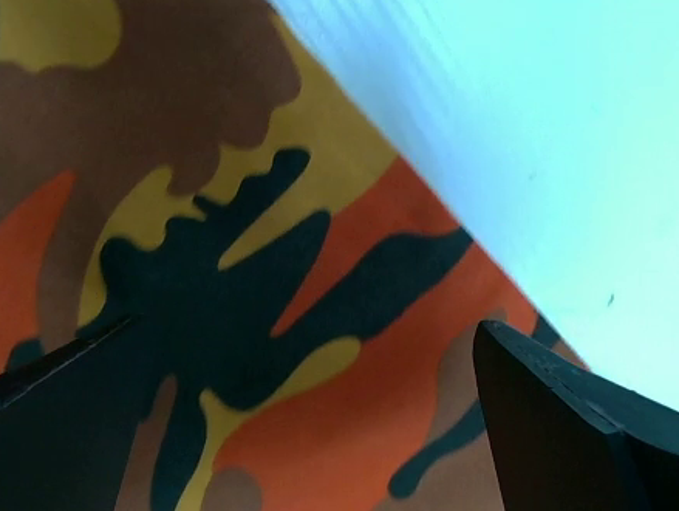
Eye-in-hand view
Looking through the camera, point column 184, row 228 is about 152 mm away.
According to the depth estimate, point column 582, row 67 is 155 mm from the camera.
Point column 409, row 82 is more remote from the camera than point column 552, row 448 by 49 mm.
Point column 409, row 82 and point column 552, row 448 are 91 mm apart.
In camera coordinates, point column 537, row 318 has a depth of 185 mm.
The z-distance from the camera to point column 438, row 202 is 163 mm.
